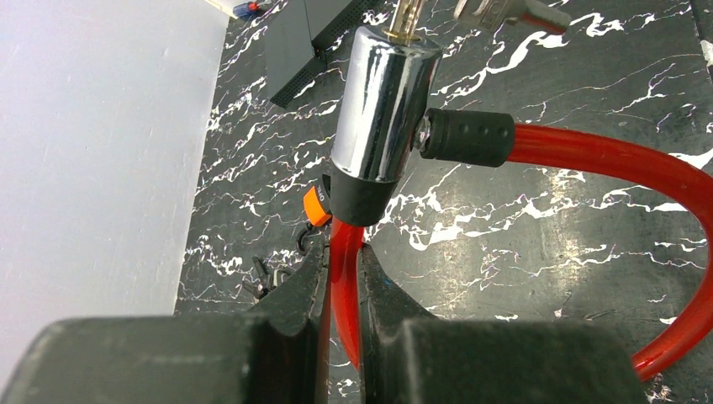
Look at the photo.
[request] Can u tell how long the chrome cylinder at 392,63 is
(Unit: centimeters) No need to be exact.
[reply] It's 4 cm long.
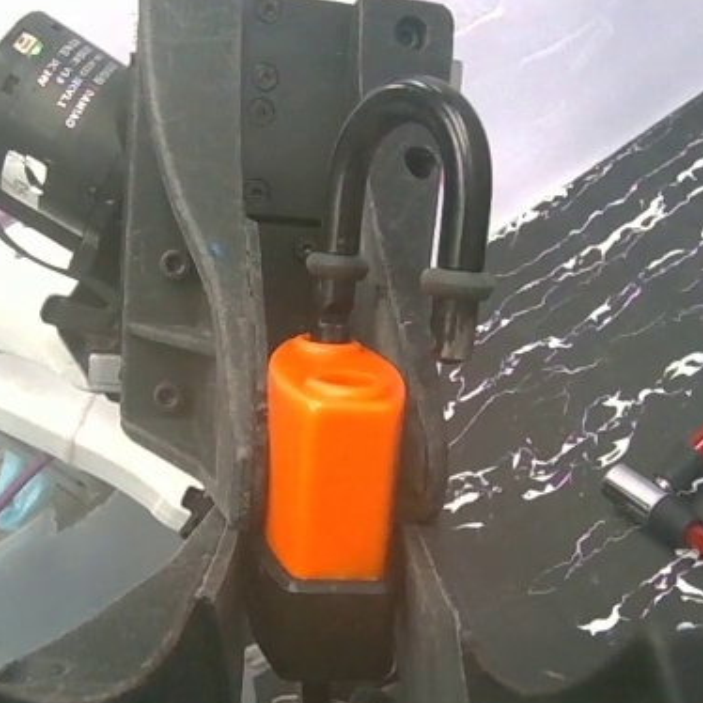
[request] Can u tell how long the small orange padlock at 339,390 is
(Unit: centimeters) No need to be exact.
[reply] It's 3 cm long.
